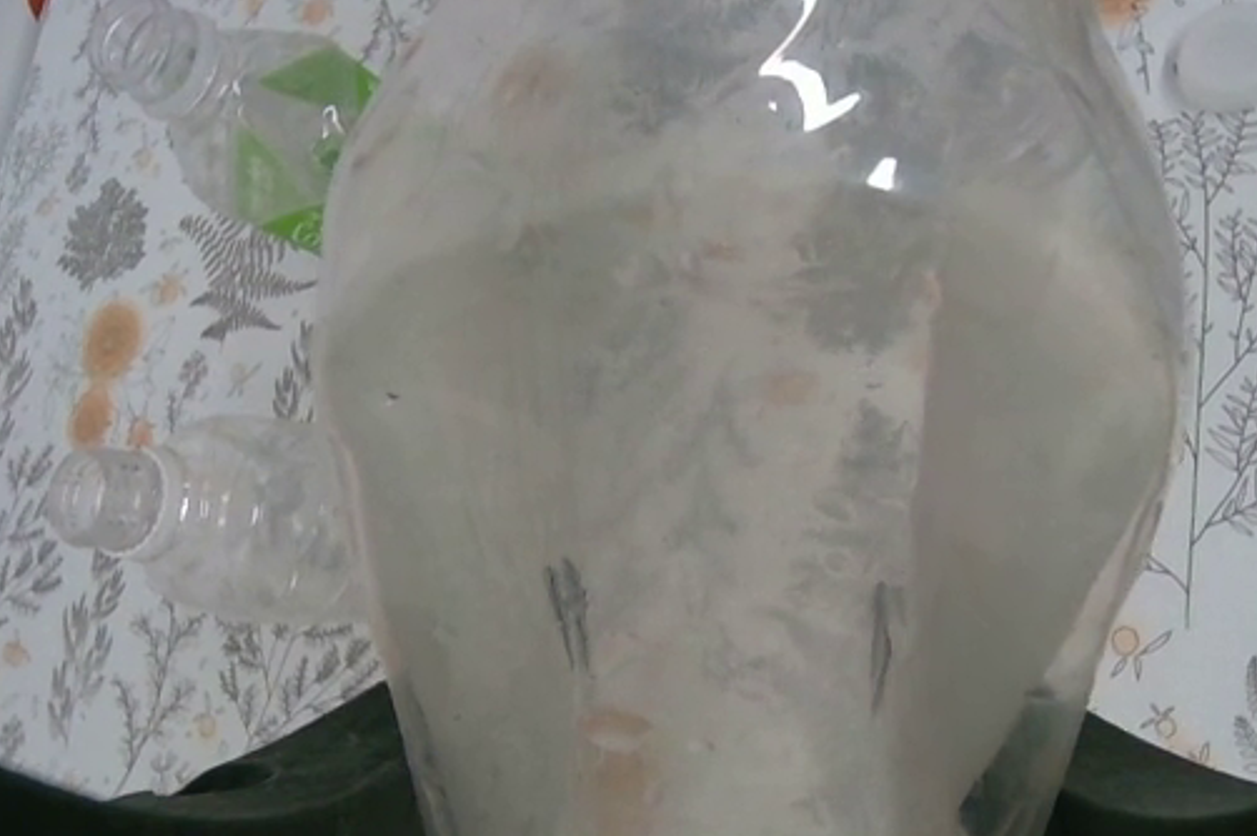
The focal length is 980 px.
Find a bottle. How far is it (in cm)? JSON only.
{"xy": [231, 519], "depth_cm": 27.5}
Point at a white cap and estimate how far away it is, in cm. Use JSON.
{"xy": [1233, 56], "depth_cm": 31.9}
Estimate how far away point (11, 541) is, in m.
0.496
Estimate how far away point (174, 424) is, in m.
0.466
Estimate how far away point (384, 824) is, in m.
0.068
